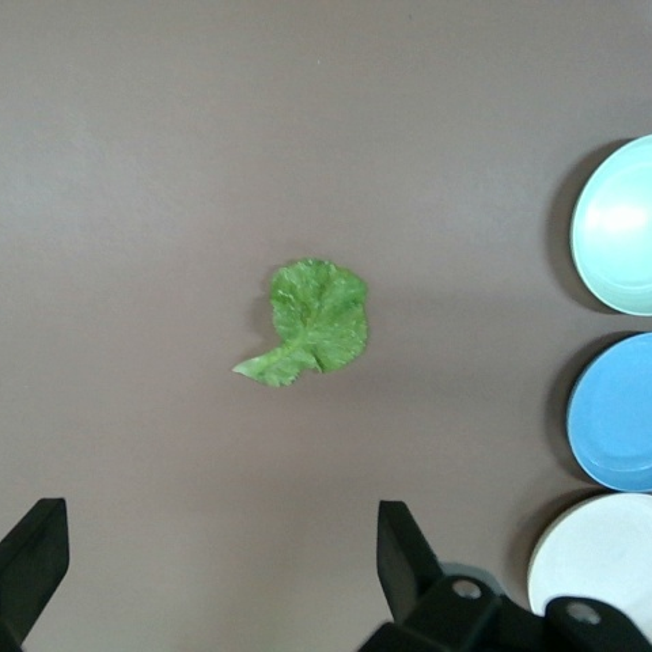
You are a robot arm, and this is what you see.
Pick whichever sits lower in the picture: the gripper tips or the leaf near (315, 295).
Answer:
the gripper tips
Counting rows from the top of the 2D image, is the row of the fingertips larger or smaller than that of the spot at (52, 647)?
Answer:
smaller
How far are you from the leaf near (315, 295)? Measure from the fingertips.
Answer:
about 44 cm
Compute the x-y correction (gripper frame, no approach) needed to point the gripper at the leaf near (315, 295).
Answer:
right: 8 cm, up: 7 cm
